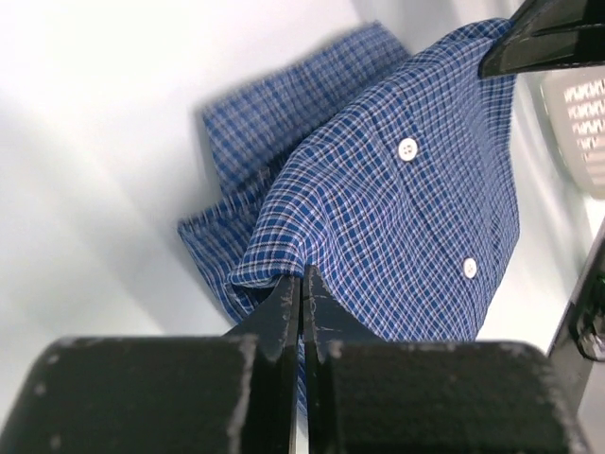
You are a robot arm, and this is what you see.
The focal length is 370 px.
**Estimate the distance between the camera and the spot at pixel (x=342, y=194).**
Approx. 19.1 cm.

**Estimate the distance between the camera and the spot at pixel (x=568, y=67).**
Approx. 24.4 cm.

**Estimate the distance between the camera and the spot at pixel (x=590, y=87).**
Approx. 40.7 cm.

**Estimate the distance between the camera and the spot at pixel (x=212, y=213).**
Approx. 18.8 cm.

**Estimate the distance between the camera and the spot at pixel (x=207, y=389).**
Approx. 3.2 cm.

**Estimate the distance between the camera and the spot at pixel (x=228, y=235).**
Approx. 18.7 cm.

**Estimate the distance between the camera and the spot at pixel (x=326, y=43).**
Approx. 25.3 cm.

